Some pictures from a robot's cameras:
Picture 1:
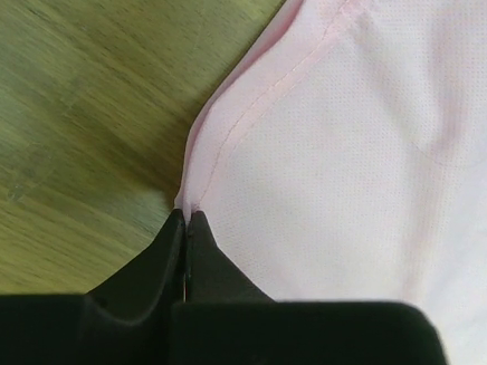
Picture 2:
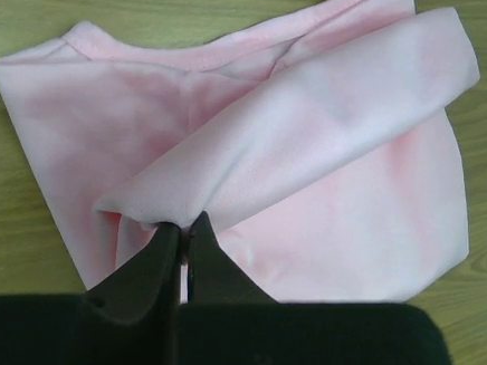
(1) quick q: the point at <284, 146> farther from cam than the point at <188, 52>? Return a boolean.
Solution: False
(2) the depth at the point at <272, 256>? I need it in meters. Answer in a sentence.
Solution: The range from the camera to the point at <272, 256> is 0.225 m.
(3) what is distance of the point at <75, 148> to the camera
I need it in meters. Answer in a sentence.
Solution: The camera is separated from the point at <75, 148> by 0.189 m.
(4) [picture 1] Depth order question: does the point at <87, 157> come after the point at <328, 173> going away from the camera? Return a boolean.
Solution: False
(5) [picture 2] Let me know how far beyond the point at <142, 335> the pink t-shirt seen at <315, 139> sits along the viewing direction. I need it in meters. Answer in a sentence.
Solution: The front-to-back separation from the point at <142, 335> back to the pink t-shirt seen at <315, 139> is 0.136 m.
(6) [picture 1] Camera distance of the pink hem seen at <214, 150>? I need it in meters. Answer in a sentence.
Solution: The estimated depth of the pink hem seen at <214, 150> from the camera is 0.157 m.
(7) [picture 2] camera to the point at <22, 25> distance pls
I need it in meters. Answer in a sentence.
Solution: The scene depth at the point at <22, 25> is 0.180 m.
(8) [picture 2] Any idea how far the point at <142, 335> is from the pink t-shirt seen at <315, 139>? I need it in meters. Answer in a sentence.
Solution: From the point at <142, 335> to the pink t-shirt seen at <315, 139> it is 0.146 m.
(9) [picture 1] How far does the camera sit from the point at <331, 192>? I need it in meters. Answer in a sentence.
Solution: From where the picture was taken, the point at <331, 192> is about 0.178 m away.
